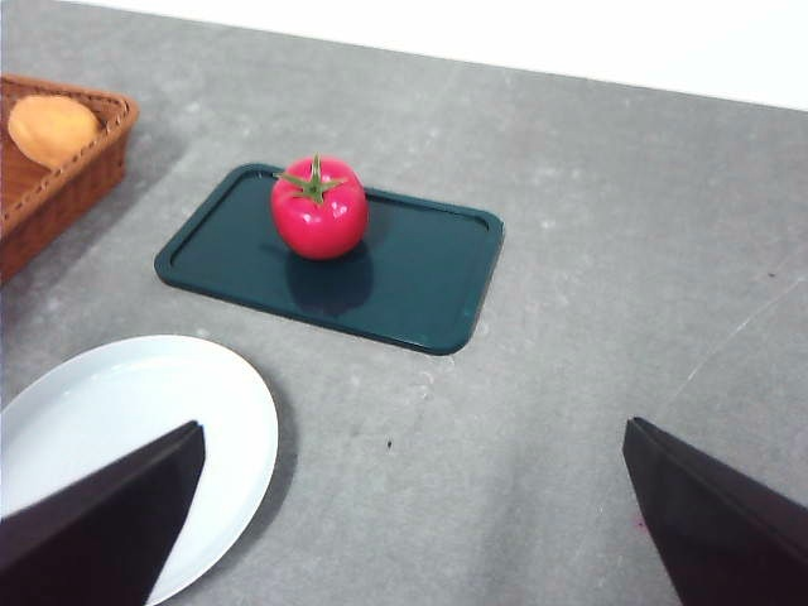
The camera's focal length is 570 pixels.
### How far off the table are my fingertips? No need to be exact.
23 cm

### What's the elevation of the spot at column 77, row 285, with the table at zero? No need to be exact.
0 cm

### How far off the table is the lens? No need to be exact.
34 cm

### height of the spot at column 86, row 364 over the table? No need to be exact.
2 cm

